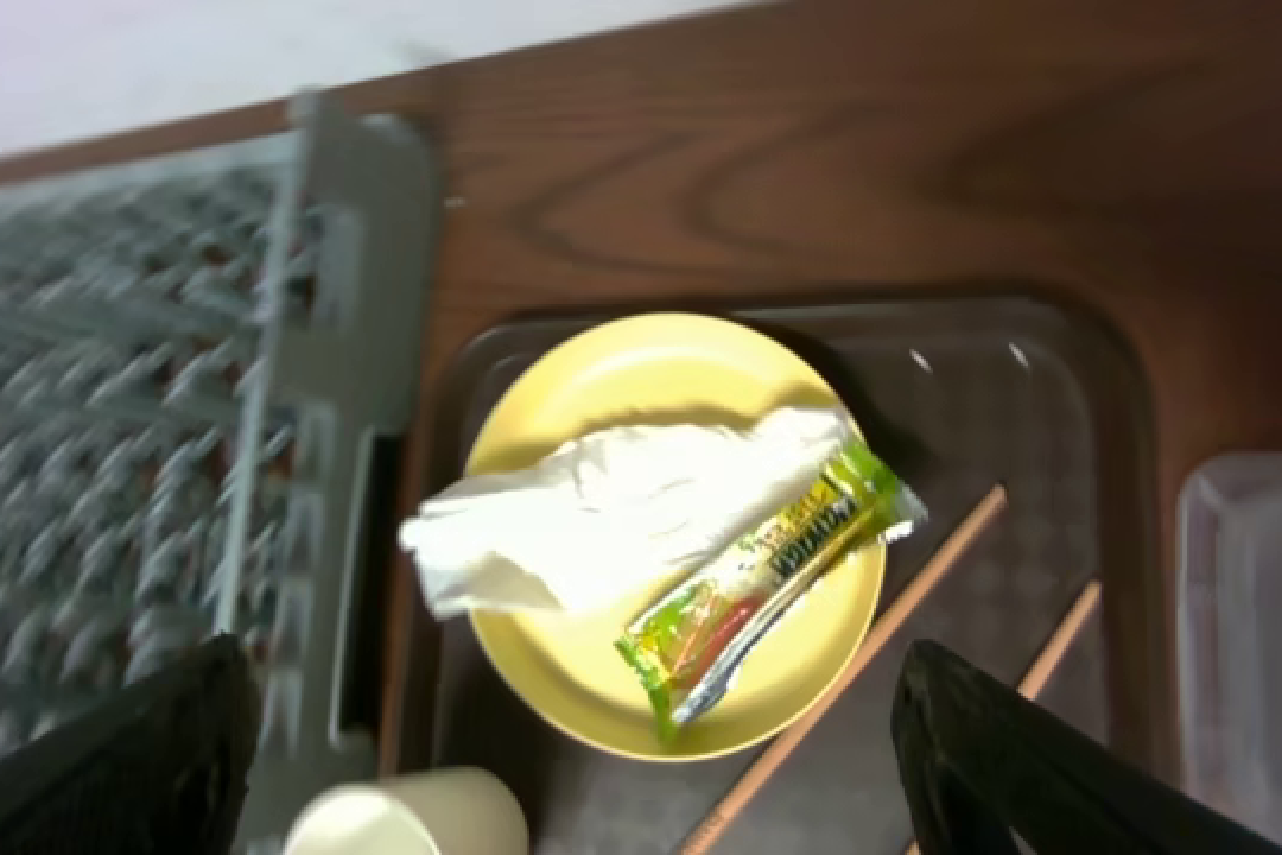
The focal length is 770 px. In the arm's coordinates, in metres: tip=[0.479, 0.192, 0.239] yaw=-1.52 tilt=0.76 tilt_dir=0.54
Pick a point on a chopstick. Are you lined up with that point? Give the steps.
Chopstick: pixel (991, 507)
Where the gripper would land, going straight down: (811, 632)
Error right in the image ~ 0.068 m
Error up in the image ~ 0.047 m
Image right, in the arm's axes = (cos(yaw), sin(yaw)) = (cos(-1.52), sin(-1.52)) = (0.051, -0.999)
Image up, in the arm's axes = (-sin(yaw), cos(yaw)) = (0.999, 0.051)
Move = error right * image right + error up * image up = 0.068 * (0.051, -0.999) + 0.047 * (0.999, 0.051) = (0.050, -0.066) m
Goal = tip + move = (0.479, 0.192) + (0.050, -0.066) = (0.529, 0.126) m
Distance to move = sqrt(0.050**2 + (-0.066)**2) = 0.083 m
Lined up (within 0.02 m)? 0.083 >= 0.02, so no
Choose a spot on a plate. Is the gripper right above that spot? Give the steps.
Plate: pixel (658, 369)
Where the gripper would land, going straight down: (811, 632)
Error right in the image ~ -0.057 m
Error up in the image ~ 0.113 m
Image right, in the arm's axes = (cos(yaw), sin(yaw)) = (cos(-1.52), sin(-1.52)) = (0.051, -0.999)
Image up, in the arm's axes = (-sin(yaw), cos(yaw)) = (0.999, 0.051)
Move = error right * image right + error up * image up = -0.057 * (0.051, -0.999) + 0.113 * (0.999, 0.051) = (0.110, 0.063) m
Goal = tip + move = (0.479, 0.192) + (0.110, 0.063) = (0.589, 0.255) m
Distance to move = sqrt(0.110**2 + 0.063**2) = 0.127 m
Lined up (within 0.02 m)? 0.127 >= 0.02, so no
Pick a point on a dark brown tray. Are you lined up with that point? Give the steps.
Dark brown tray: pixel (991, 388)
Where the gripper would land, going straight down: (811, 632)
Error right in the image ~ 0.074 m
Error up in the image ~ 0.093 m
Image right, in the arm's axes = (cos(yaw), sin(yaw)) = (cos(-1.52), sin(-1.52)) = (0.051, -0.999)
Image up, in the arm's axes = (-sin(yaw), cos(yaw)) = (0.999, 0.051)
Move = error right * image right + error up * image up = 0.074 * (0.051, -0.999) + 0.093 * (0.999, 0.051) = (0.097, -0.069) m
Goal = tip + move = (0.479, 0.192) + (0.097, -0.069) = (0.576, 0.123) m
Distance to move = sqrt(0.097**2 + (-0.069)**2) = 0.119 m
Lined up (within 0.02 m)? 0.119 >= 0.02, so no
